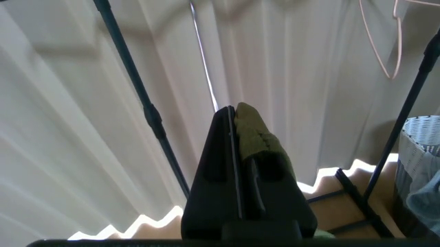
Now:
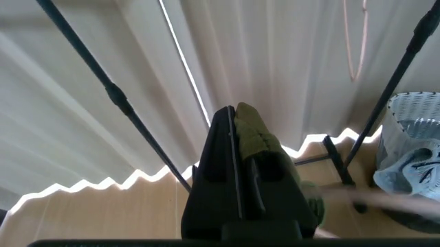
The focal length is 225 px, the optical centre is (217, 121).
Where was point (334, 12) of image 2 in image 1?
[345, 45]
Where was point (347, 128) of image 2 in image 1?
[356, 159]
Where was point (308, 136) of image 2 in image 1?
[320, 170]
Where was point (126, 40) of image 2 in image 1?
[156, 70]
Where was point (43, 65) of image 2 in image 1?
[72, 94]
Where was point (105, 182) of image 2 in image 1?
[105, 231]
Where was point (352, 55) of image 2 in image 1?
[361, 84]
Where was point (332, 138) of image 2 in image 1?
[344, 170]
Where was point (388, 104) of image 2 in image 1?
[402, 129]
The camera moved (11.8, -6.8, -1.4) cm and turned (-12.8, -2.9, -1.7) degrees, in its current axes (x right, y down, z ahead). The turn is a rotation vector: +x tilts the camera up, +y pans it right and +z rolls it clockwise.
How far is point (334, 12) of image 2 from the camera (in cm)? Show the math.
Match in image 1: (345, 45)
Lens distortion: small
Without the rotation = (345, 45) rotated by (12.8, 2.9, 1.7) degrees = (379, -16)
Disparity in x = 379 − 334 = 45 px
Pixels from centre = 379 − 217 = 162 px
Depth = (focal length × move right − pixels from centre × move ahead) / disparity = (225 × 11.8 − 162 × (-1.4)) / 45 = (2655 − (-226.8)) / 45 = 2881.8 / 45 = 64.0 cm
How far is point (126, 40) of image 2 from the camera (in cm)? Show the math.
Match in image 1: (156, 70)
Lens distortion: small
Without the rotation = (156, 70) rotated by (12.8, 2.9, 1.7) degrees = (166, 13)
Disparity in x = 166 − 126 = 40 px
Pixels from centre = 166 − 217 = -51 px
Depth = (focal length × move right − pixels from centre × move ahead) / disparity = (225 × 11.8 − (-51) × (-1.4)) / 40 = (2655 − 71.4) / 40 = 2583.6 / 40 = 64.6 cm
